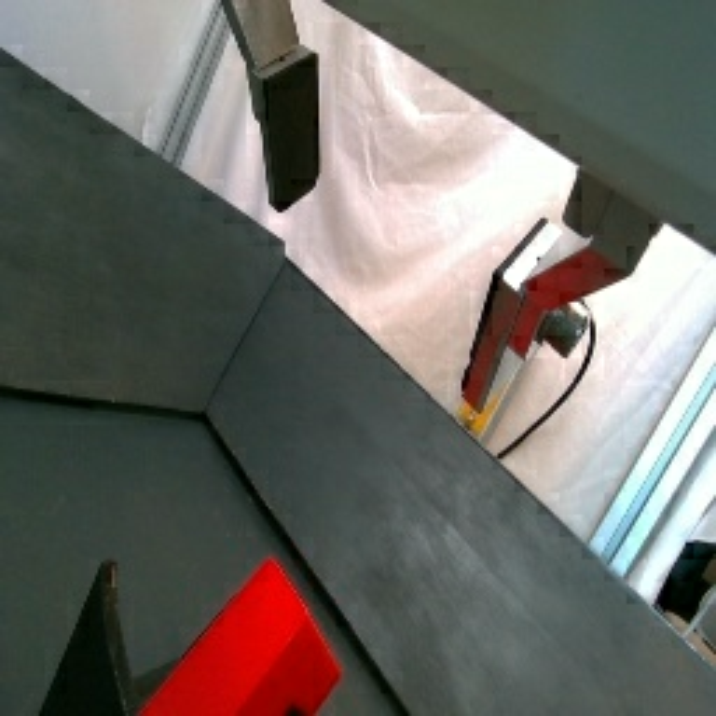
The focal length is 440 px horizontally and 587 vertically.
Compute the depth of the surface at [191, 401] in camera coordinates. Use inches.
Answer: ~18.4 inches
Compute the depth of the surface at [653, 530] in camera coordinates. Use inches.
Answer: ~17.0 inches
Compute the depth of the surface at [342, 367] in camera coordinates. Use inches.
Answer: ~20.4 inches
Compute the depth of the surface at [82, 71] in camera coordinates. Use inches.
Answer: ~32.0 inches
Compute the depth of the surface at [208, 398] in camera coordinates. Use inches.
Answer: ~19.2 inches
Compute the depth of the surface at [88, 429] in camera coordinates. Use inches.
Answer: ~14.2 inches
